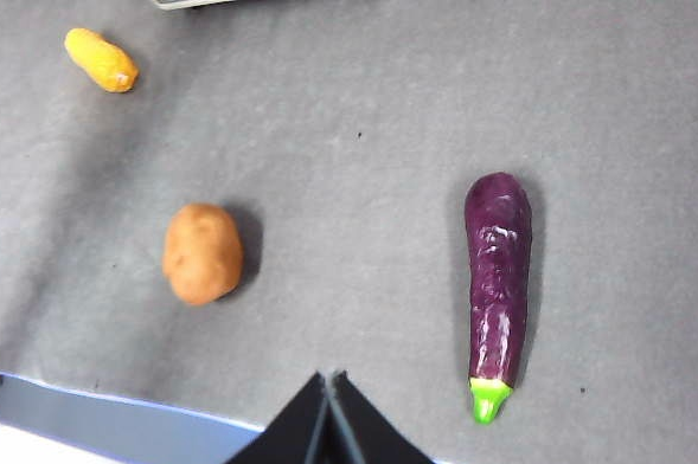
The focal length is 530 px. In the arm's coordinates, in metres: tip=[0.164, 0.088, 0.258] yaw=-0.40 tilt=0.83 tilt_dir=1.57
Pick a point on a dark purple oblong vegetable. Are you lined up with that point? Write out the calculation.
Dark purple oblong vegetable: at (498, 212)
Spot straight below the gripper: (477, 455)
Error right in the image ≈ 0.033 m
Error up in the image ≈ 0.148 m
Image right, in the arm's axes = (cos(yaw), sin(yaw)) = (cos(-0.40), sin(-0.40)) = (0.921, -0.389)
Image up, in the arm's axes = (-sin(yaw), cos(yaw)) = (0.389, 0.921)
Move = error right × image right + error up × image up = 0.033 × (0.921, -0.389) + 0.148 × (0.389, 0.921) = (0.088, 0.123) m
Goal = tip + move = (0.164, 0.088) + (0.088, 0.123) = (0.252, 0.211) m
Distance to move = √(0.088² + 0.123²) = 0.151 m
Lined up (within 0.02 m)? 0.151 ≥ 0.02, so no
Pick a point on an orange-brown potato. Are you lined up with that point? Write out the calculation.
Orange-brown potato: at (203, 255)
Spot straight below the gripper: (477, 455)
Error right in the image ≈ -0.193 m
Error up in the image ≈ 0.150 m
Image right, in the arm's axes = (cos(yaw), sin(yaw)) = (cos(-0.40), sin(-0.40)) = (0.921, -0.389)
Image up, in the arm's axes = (-sin(yaw), cos(yaw)) = (0.389, 0.921)
Move = error right × image right + error up × image up = -0.193 × (0.921, -0.389) + 0.150 × (0.389, 0.921) = (-0.119, 0.213) m
Goal = tip + move = (0.164, 0.088) + (-0.119, 0.213) = (0.045, 0.301) m
Distance to move = √((-0.119)² + 0.213²) = 0.244 m
Lined up (within 0.02 m)? 0.244 ≥ 0.02, so no
